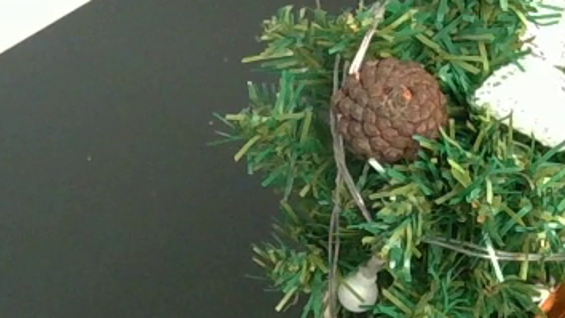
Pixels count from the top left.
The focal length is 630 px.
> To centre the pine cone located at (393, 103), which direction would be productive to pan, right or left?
right
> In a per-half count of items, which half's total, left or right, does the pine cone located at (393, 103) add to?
right
